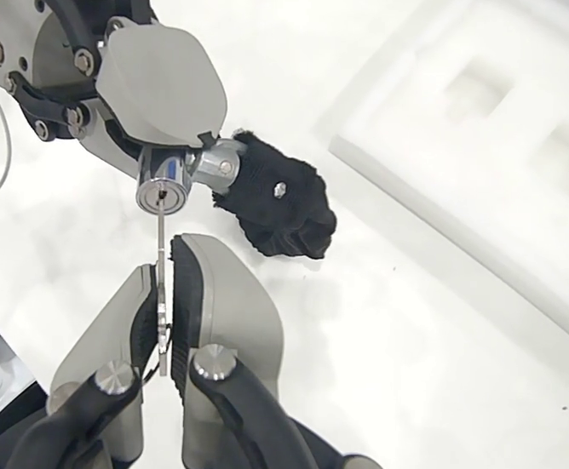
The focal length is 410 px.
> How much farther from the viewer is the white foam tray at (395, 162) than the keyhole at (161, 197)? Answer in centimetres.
23.7 centimetres
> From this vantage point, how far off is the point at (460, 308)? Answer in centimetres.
39.9 centimetres
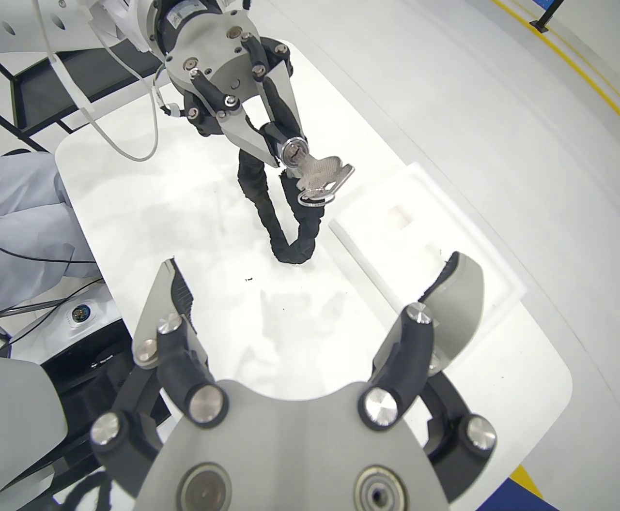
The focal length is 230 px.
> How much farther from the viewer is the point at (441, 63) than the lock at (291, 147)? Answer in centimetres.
127.4 centimetres
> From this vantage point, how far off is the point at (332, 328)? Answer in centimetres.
38.8 centimetres
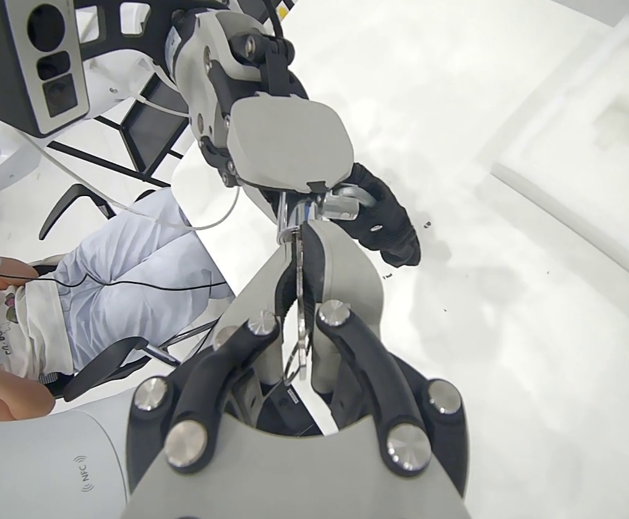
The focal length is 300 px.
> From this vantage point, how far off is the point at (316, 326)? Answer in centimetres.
8.6 centimetres
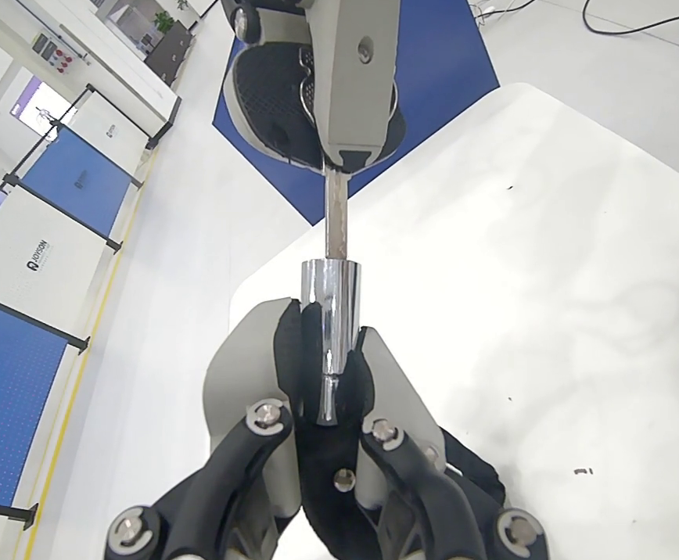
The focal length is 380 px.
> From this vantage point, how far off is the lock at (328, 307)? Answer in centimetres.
11.3 centimetres
